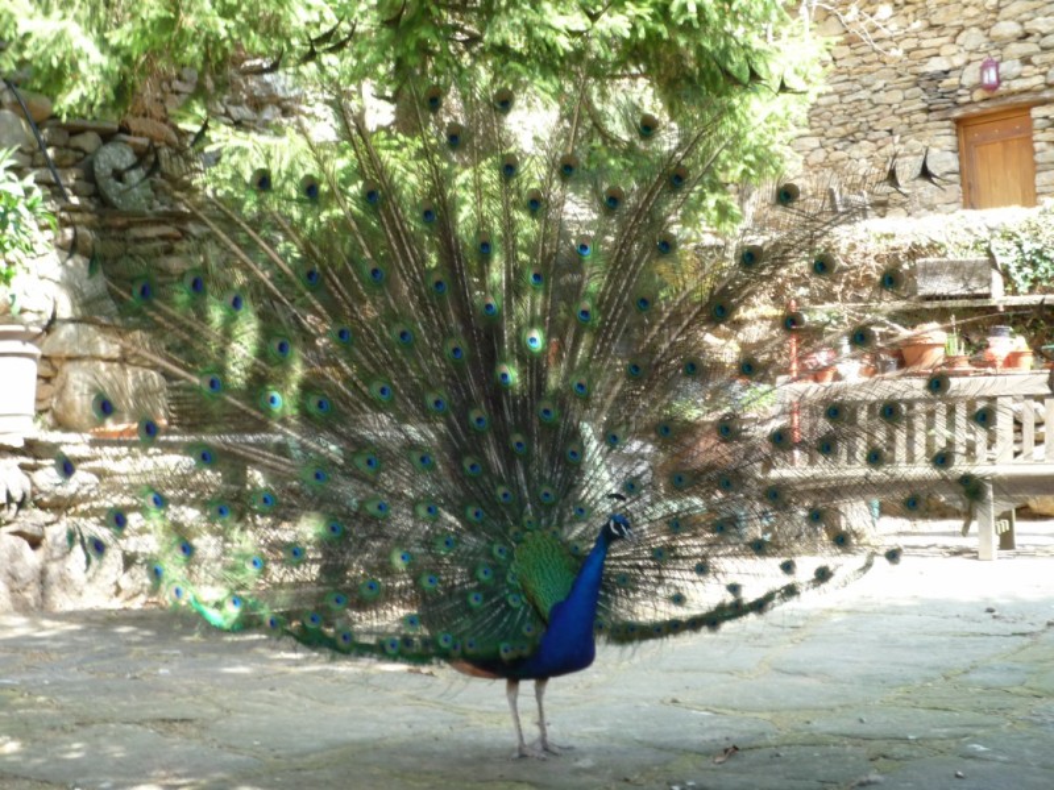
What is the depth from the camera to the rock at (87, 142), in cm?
934.4
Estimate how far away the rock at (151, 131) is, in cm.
778.9
